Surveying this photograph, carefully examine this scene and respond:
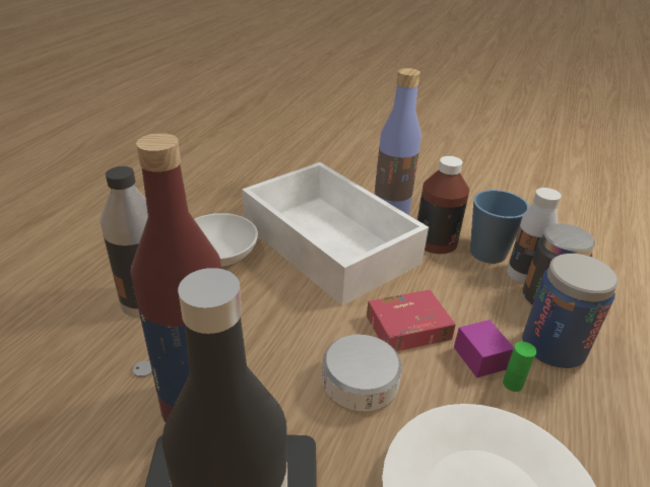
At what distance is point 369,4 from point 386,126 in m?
1.517

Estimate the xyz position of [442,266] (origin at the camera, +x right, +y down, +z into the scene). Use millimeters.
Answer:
(166, 32, 781)

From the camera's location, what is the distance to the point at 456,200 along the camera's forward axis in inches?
29.64

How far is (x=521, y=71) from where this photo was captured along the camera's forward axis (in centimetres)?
150.0

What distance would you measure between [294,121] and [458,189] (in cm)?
53.1

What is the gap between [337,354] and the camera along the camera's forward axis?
0.589 meters

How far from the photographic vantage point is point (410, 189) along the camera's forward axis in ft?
2.767

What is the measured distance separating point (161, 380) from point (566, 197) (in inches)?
29.65

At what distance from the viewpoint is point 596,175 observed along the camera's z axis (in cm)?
102.4

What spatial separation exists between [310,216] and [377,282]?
19.1cm

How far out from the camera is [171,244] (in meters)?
0.423

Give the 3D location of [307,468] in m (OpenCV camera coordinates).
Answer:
(-0.017, 0.210, 0.508)

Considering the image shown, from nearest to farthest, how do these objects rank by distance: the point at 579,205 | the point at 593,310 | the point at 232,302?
the point at 232,302 → the point at 593,310 → the point at 579,205

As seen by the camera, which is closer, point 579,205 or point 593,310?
point 593,310

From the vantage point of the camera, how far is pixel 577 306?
576mm

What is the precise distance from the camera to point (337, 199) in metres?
0.876

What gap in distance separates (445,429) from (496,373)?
11.5 centimetres

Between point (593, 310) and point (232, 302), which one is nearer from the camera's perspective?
point (232, 302)

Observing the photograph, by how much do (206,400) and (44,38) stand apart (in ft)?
5.640

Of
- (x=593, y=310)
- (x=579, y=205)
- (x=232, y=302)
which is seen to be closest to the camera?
(x=232, y=302)

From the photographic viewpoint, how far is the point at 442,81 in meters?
1.415

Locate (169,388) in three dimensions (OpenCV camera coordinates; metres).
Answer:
(-0.146, 0.135, 0.502)
